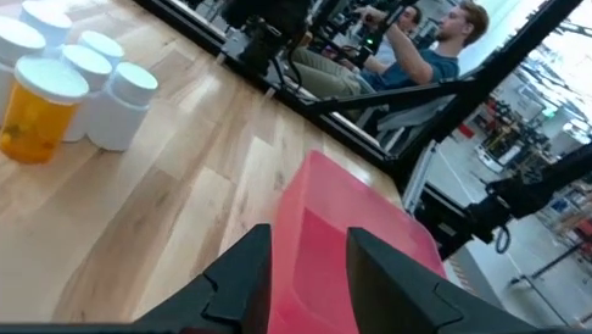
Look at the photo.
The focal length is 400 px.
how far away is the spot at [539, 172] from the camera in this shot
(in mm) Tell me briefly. Measured from the camera, the spot at [539, 172] is 847 millimeters away.
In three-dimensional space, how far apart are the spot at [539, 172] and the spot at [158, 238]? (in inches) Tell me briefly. The Euclidean distance from the spot at [539, 172] to the spot at [158, 238] measures 32.4 inches.
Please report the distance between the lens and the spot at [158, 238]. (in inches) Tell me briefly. Looking through the camera, the spot at [158, 238] is about 12.2 inches away.
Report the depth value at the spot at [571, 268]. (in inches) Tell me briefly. The range from the camera to the spot at [571, 268] is 140.1 inches.
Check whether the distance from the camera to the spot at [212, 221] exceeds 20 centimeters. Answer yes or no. Yes.
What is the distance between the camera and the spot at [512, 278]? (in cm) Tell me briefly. Relative to the camera, the spot at [512, 278] sits at a depth of 313.2 centimeters.
